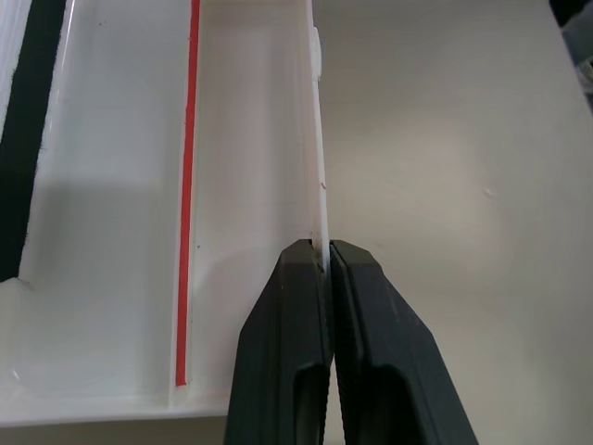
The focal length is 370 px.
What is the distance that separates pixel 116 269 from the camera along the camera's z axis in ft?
0.353

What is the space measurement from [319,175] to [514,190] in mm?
74

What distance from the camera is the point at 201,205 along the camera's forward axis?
11.7 cm

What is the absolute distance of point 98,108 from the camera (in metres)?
0.123

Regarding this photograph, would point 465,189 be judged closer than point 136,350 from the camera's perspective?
No

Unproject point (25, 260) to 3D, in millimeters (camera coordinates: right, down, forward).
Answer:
(-81, 11, 107)

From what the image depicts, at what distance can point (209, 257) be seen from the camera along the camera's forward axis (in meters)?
0.111

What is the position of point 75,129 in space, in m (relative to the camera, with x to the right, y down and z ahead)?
(-0.073, -0.032, 0.120)

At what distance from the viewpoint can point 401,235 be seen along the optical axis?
121mm

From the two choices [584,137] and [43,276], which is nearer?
[43,276]

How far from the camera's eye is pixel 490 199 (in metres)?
0.129

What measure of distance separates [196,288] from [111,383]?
33mm

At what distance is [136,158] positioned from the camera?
119 mm

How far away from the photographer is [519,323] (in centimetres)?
11.0

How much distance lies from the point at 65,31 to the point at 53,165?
54mm

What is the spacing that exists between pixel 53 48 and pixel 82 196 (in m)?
0.058

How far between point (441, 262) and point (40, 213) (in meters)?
0.127

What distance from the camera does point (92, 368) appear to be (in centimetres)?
10.0

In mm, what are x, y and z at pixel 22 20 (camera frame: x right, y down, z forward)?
(-89, -66, 117)

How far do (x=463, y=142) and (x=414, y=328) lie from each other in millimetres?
100
